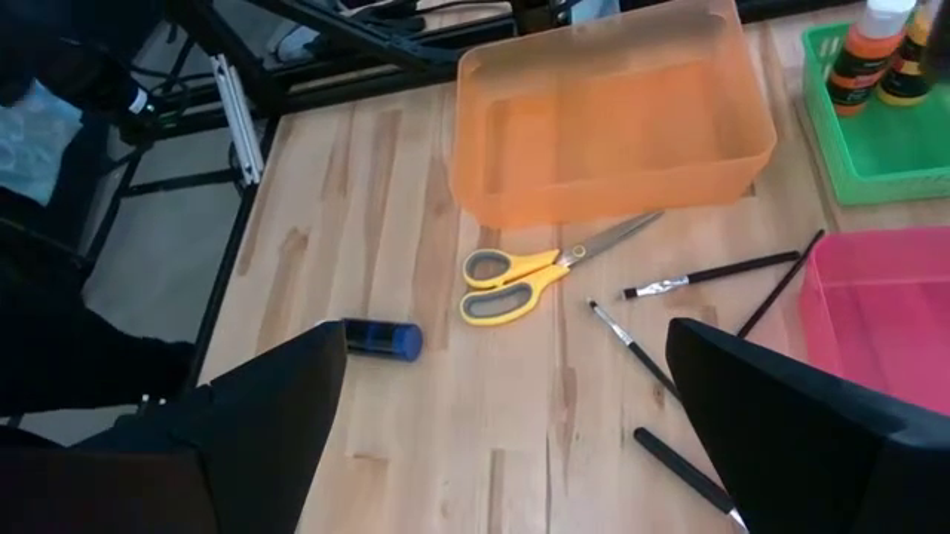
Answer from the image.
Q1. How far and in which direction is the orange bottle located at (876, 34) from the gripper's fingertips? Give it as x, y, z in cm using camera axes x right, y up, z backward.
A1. (27.7, 18.1, -23.2)

